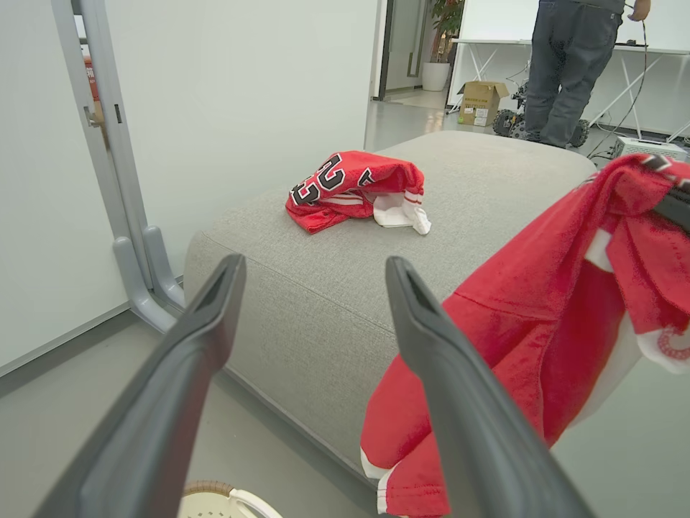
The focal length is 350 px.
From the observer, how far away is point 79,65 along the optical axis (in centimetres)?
53.4

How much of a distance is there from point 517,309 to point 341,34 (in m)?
1.164

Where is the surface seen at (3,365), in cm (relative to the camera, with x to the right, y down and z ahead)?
(-63.7, 20.3, 57.9)

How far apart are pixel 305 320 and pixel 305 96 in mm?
824

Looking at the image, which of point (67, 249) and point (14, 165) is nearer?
point (14, 165)

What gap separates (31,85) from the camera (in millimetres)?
485

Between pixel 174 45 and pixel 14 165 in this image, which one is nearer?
pixel 14 165

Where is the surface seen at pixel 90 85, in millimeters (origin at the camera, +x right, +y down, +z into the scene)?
(-448, -307, 559)

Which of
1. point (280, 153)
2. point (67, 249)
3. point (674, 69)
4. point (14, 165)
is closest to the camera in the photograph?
point (14, 165)

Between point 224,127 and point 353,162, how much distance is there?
18.80 inches

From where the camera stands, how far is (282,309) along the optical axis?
45.8cm

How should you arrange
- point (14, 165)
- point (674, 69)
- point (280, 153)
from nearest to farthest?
point (14, 165) < point (280, 153) < point (674, 69)

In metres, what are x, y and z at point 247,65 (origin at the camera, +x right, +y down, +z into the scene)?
(-0.236, -0.474, 0.825)

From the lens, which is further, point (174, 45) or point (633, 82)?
point (633, 82)

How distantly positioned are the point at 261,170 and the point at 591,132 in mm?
3048

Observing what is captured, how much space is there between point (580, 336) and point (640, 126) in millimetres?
3620

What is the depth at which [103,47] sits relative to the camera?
1.820 feet

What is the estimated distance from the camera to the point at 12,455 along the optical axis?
51.8cm

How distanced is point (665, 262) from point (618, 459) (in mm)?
682

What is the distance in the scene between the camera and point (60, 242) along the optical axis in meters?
0.600

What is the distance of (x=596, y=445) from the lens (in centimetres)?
66.2

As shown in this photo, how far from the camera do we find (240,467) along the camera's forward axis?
1.846ft

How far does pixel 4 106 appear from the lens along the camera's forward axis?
46.4 cm
